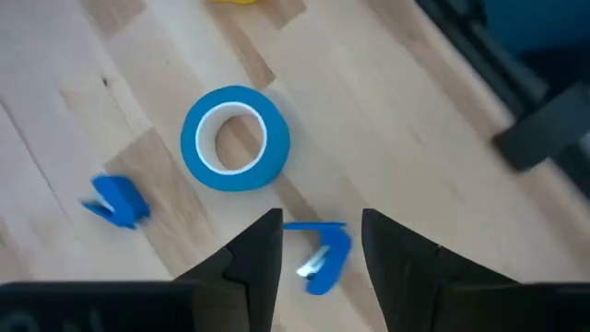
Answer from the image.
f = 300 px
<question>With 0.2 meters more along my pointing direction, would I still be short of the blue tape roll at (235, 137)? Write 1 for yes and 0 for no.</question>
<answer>0</answer>
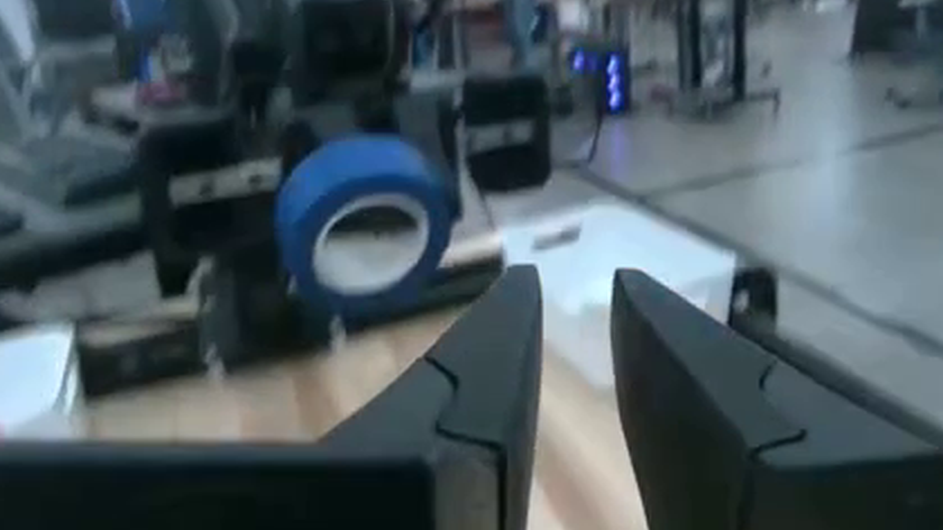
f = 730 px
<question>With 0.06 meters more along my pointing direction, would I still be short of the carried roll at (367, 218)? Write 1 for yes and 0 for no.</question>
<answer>1</answer>
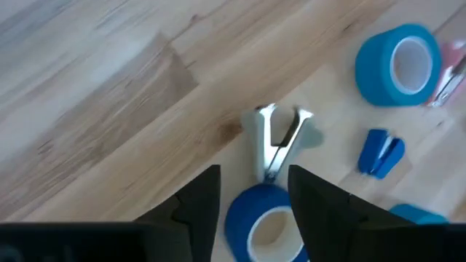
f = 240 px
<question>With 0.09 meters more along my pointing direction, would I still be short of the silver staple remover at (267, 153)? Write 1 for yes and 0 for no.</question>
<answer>0</answer>
